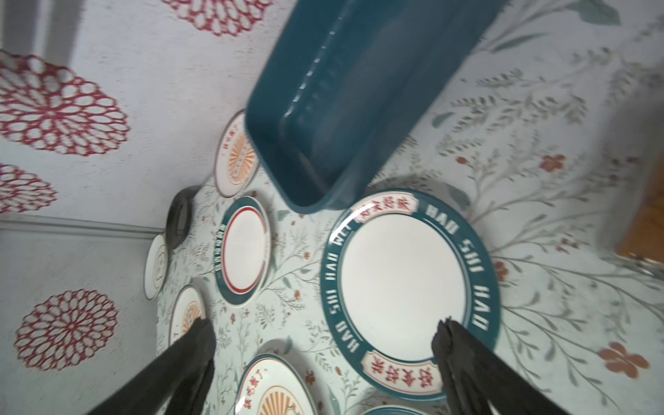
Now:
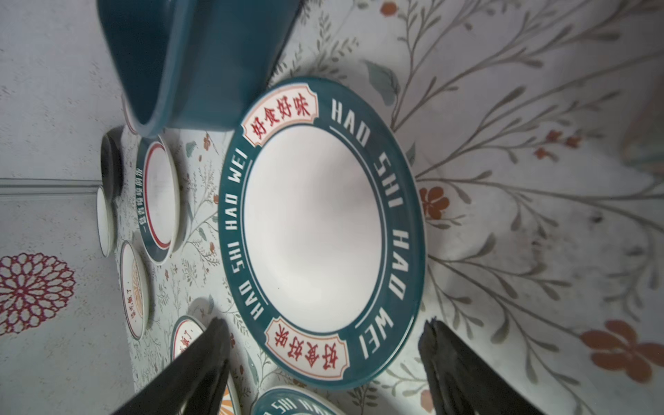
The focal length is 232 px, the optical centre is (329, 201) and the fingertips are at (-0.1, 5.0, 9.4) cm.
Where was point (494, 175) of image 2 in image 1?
[534, 258]
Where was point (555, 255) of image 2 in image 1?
[575, 304]
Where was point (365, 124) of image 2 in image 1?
[454, 222]
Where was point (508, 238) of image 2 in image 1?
[547, 294]
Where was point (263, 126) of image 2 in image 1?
[368, 210]
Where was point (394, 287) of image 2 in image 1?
[478, 322]
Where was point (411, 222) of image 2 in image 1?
[489, 281]
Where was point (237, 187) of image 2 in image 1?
[338, 249]
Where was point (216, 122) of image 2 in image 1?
[334, 206]
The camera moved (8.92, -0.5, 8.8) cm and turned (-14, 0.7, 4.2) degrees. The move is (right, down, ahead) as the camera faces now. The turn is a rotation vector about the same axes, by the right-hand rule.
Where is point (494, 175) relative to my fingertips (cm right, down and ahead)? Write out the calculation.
In image 1: (534, 258)
Lens distortion: small
Without the rotation = (534, 258) rotated by (14, -0.7, -4.2) degrees = (526, 186)
Shift in x = 526 − 494 = 32 px
Pixels from centre = 526 − 329 = 197 px
Depth = (focal length × move right − pixels from centre × move ahead) / shift = (232 × 8.92 − 197 × 8.8) / 32 = (2069.44 − 1733.6) / 32 = 335.84 / 32 = 10.5 cm
Right of the camera = (x − centre x) × depth / focal length = (494 − 329) × 10.5 / 232 = 7.5 cm
Down from the camera = (y − centre y) × depth / focal length = (175 − 201) × 10.5 / 232 = -1.2 cm
Offset = (right, down, depth) − fingertips = (7.5, -1.2, 10.5) − (-0.1, 5.0, 9.4) = (7.6, -6.2, 1.1) cm
Would closing now pinch that exact spot? no
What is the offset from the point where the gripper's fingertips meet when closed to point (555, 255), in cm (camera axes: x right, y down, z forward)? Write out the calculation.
In image 1: (575, 304)
Lens distortion: small, but non-square pixels can throw off triangulation
Depth ≈ 8.6 cm
Right of the camera = (x − centre x) × depth / focal length = (555 − 329) × 8.6 / 232 = 8.4 cm
Down from the camera = (y − centre y) × depth / focal length = (255 − 201) × 8.6 / 232 = 2.0 cm
Offset = (right, down, depth) − fingertips = (8.4, 2.0, 8.6) − (-0.1, 5.0, 9.4) = (8.5, -3.0, -0.8) cm
Would closing now pinch that exact spot? no
